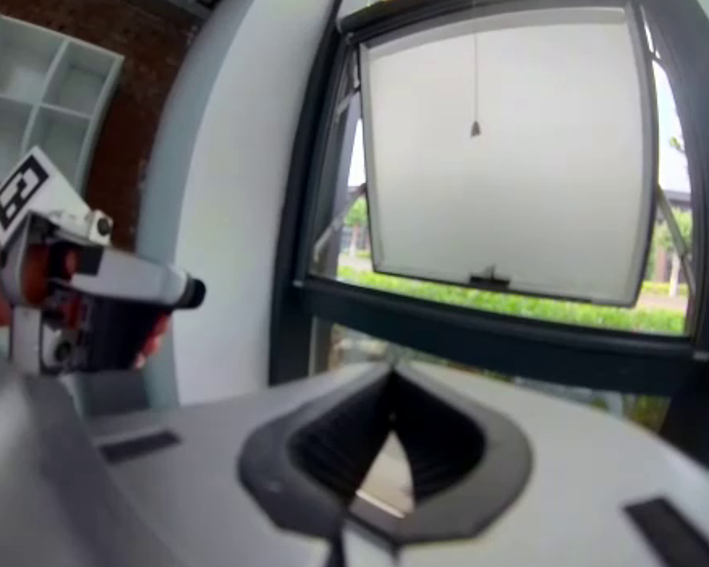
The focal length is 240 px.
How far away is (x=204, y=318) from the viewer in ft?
1.701

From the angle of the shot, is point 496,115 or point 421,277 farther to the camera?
point 421,277

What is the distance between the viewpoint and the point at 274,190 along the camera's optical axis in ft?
1.954

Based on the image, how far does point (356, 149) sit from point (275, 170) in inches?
12.23

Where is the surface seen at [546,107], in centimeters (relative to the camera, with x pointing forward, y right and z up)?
(38.3, 46.0, 41.8)

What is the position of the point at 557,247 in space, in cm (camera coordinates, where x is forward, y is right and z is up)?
(49.8, 52.5, 7.9)

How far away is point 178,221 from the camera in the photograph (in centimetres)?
43.7

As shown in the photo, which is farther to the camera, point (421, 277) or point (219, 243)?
point (421, 277)

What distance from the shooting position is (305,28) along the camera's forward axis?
1.623ft

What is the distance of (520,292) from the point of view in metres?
0.564

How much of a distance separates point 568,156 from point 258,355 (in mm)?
954

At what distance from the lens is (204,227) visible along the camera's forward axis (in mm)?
479

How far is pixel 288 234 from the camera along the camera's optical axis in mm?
622

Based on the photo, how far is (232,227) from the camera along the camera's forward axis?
530 millimetres

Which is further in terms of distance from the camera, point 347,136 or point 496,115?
point 347,136

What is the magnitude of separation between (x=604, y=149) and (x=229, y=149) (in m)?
0.885

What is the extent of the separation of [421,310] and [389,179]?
1.638ft
